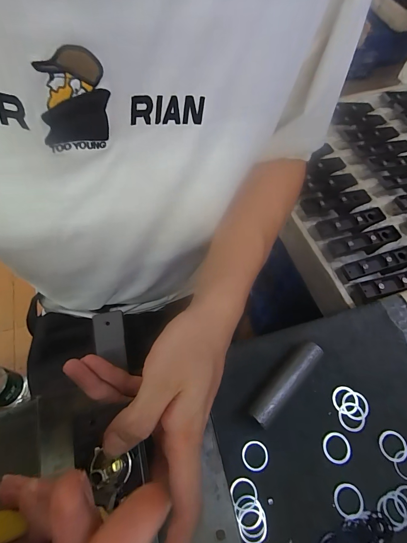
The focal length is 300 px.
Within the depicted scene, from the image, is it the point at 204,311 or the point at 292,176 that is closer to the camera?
the point at 204,311

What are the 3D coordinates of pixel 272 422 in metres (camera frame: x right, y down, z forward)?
(0.066, 0.143, 0.285)

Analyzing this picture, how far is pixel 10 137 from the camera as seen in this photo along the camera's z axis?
7.15 inches

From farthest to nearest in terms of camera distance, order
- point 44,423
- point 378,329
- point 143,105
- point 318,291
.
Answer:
point 318,291 → point 378,329 → point 44,423 → point 143,105

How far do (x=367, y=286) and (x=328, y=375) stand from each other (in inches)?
10.10

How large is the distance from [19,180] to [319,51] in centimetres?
25.2

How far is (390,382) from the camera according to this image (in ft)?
1.009

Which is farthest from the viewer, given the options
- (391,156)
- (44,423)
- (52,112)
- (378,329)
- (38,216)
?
(391,156)

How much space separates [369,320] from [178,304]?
256mm

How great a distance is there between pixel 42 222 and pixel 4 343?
3.282 feet

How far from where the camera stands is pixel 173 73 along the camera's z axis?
192mm

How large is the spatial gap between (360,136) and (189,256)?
57.4 centimetres

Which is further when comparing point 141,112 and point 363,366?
point 363,366

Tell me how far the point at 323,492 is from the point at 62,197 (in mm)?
330

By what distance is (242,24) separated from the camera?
0.617 feet

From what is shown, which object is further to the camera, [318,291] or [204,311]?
[318,291]

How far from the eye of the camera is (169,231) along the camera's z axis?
30.2 cm

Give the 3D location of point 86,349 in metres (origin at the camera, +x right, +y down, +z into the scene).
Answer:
(-0.171, 0.113, 0.438)

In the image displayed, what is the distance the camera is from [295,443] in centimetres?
28.0

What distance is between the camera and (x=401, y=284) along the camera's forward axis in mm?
508

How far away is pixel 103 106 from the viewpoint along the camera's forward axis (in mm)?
185

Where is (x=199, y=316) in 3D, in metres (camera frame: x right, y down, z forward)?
(-0.003, 0.033, 0.225)

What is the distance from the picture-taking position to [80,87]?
0.563ft
